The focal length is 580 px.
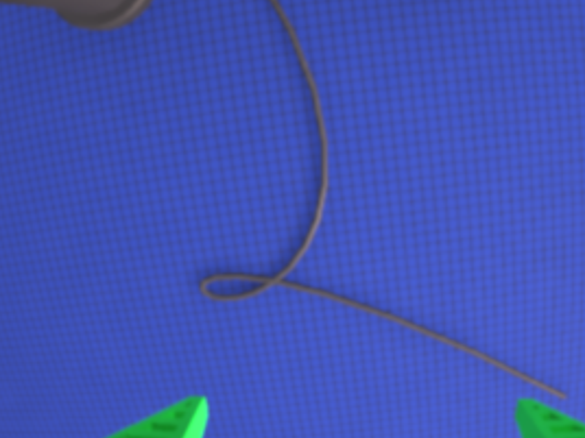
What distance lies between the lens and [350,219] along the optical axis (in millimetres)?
428

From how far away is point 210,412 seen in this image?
1.574 ft

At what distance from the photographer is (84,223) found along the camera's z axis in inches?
17.49

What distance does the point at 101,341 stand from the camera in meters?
0.47

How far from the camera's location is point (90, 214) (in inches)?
17.40

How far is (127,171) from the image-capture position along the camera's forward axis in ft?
1.41

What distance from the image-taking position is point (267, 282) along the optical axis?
44.0 centimetres

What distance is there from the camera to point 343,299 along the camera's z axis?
1.440ft
